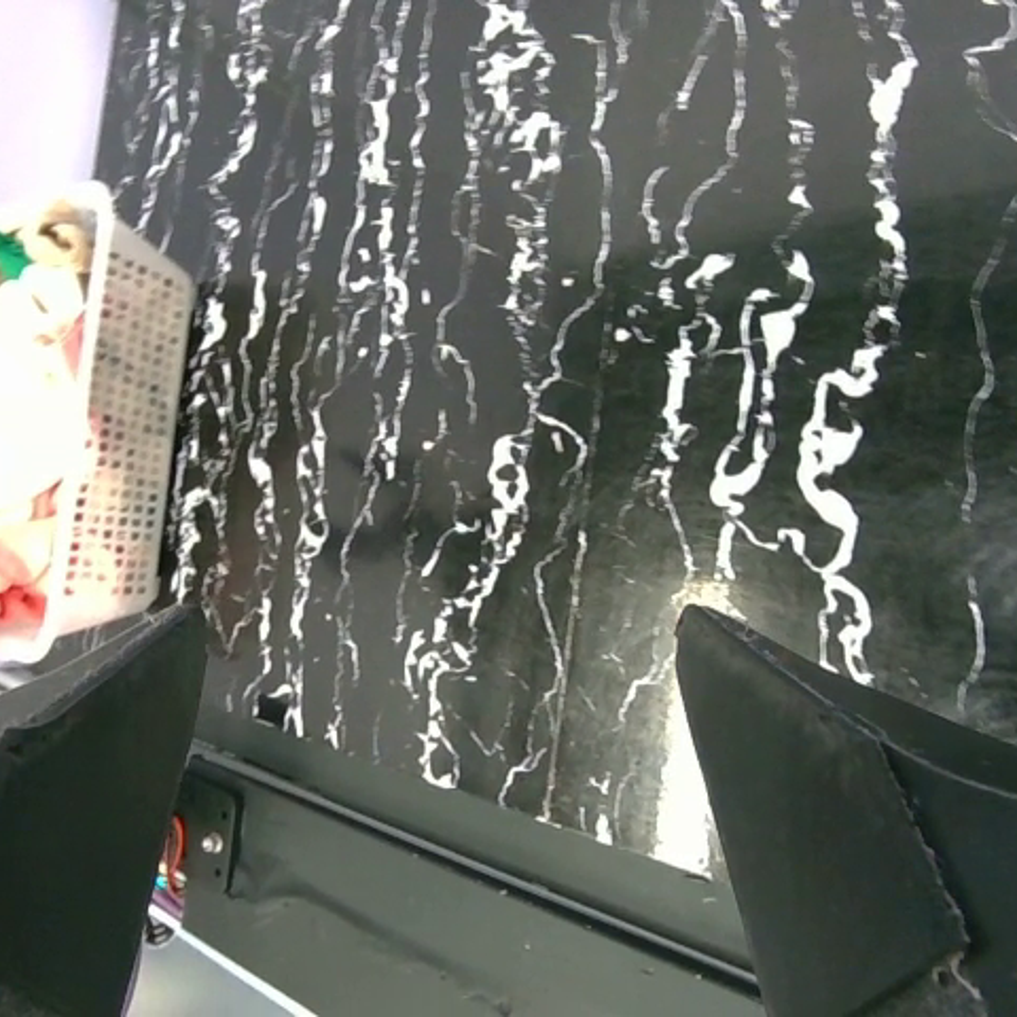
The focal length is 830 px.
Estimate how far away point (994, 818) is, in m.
0.064
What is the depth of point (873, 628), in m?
0.344
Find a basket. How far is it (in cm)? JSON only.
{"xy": [138, 297], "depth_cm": 61.2}
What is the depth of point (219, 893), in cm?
57.6
